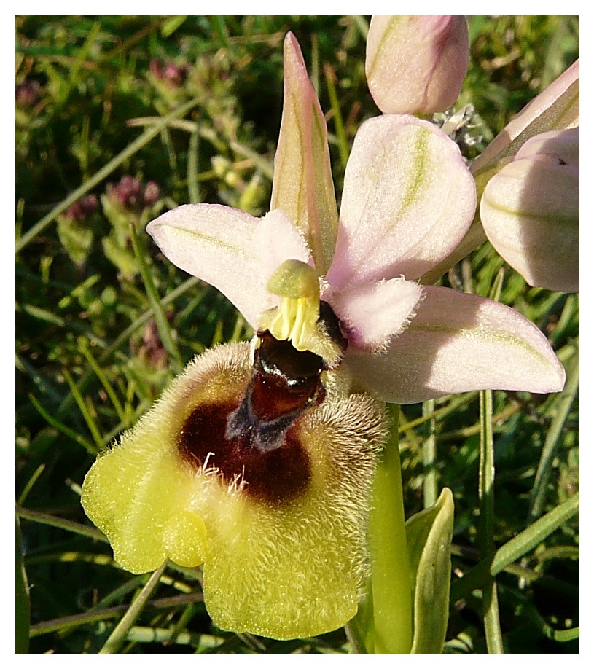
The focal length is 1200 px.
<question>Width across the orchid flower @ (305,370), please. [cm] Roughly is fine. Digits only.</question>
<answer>2</answer>
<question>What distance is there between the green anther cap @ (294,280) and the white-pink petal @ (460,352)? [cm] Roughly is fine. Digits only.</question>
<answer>1</answer>
